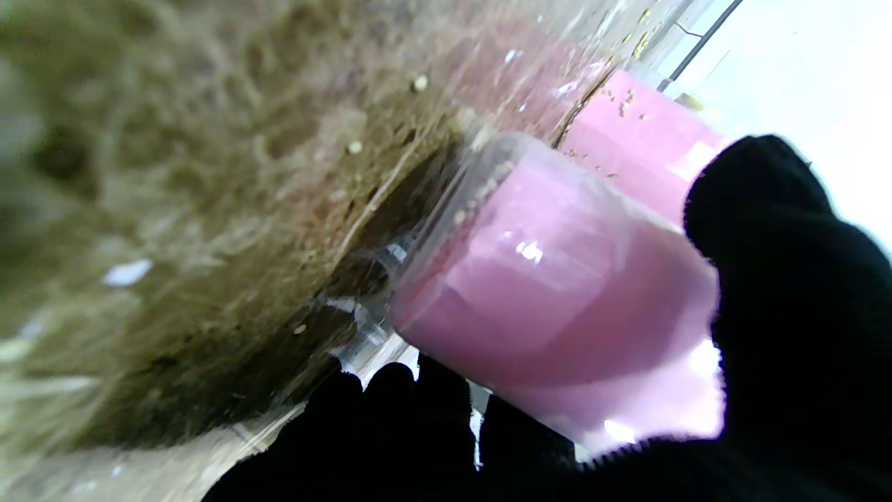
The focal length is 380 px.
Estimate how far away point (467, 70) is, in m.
0.078
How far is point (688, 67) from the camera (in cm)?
45.9
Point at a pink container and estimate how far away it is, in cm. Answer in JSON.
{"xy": [555, 293], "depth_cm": 7.7}
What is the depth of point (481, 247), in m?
0.076
